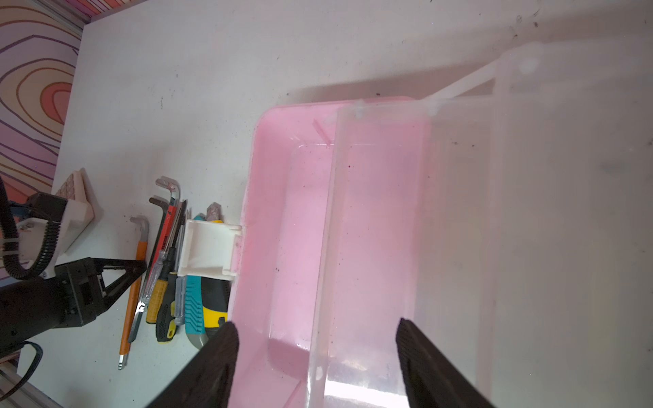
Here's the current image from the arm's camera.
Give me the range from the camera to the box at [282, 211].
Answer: 276mm
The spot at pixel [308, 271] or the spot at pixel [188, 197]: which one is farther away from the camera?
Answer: The spot at pixel [188, 197]
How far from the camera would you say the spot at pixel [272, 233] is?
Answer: 259mm
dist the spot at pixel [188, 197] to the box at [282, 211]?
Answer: 165mm
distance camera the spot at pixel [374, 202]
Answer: 166mm
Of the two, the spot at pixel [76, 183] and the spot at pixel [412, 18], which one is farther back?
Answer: The spot at pixel [76, 183]
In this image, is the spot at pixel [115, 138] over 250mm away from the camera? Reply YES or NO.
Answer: YES
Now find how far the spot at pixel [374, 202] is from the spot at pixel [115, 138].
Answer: 505mm
